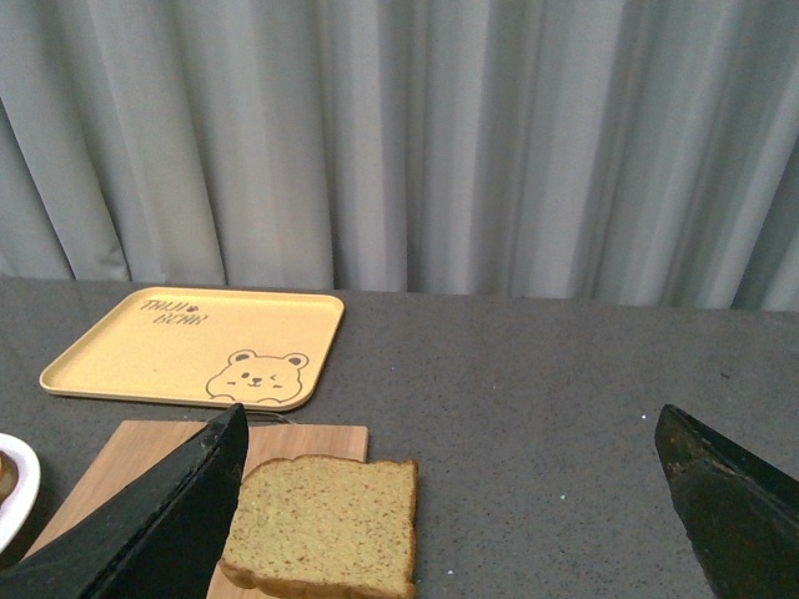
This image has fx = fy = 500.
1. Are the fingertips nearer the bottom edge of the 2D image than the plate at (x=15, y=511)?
no
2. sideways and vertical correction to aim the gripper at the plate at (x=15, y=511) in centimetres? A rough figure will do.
left by 31 and down by 26
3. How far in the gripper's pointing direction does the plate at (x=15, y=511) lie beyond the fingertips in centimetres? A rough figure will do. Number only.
18
